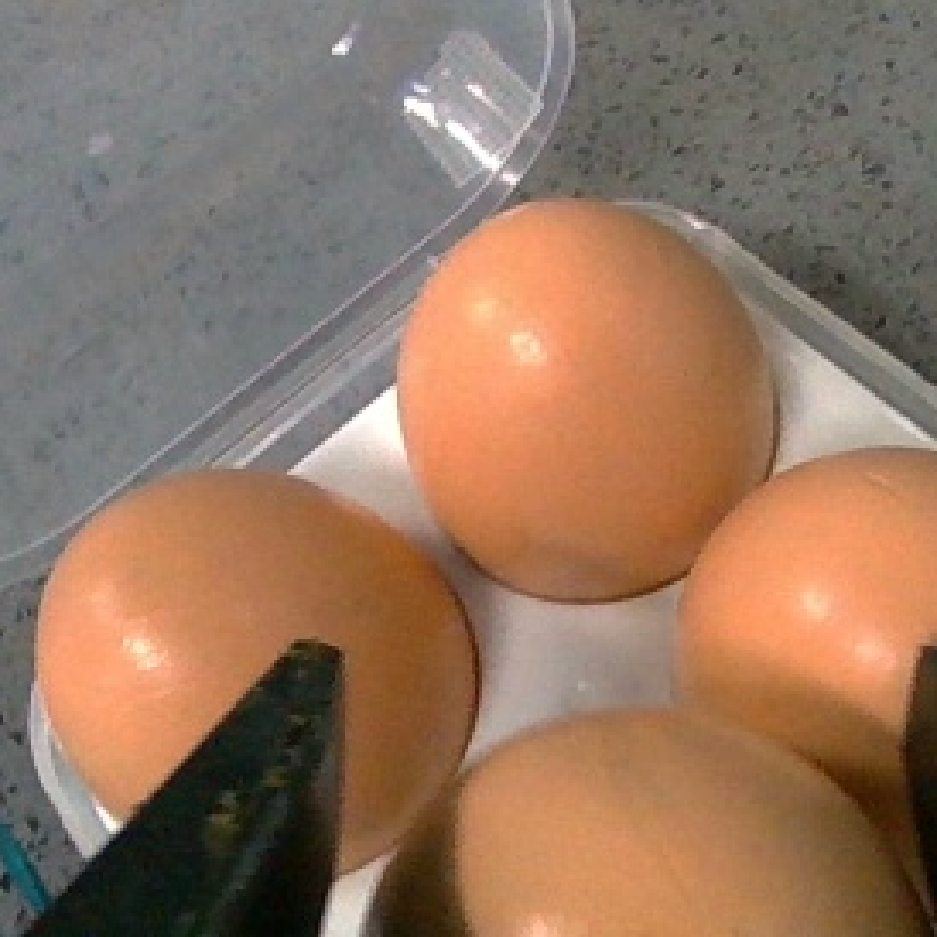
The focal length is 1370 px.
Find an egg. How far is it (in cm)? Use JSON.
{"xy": [186, 586], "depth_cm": 12.4}
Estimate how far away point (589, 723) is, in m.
0.098
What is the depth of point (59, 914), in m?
0.070
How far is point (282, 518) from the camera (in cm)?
13.2
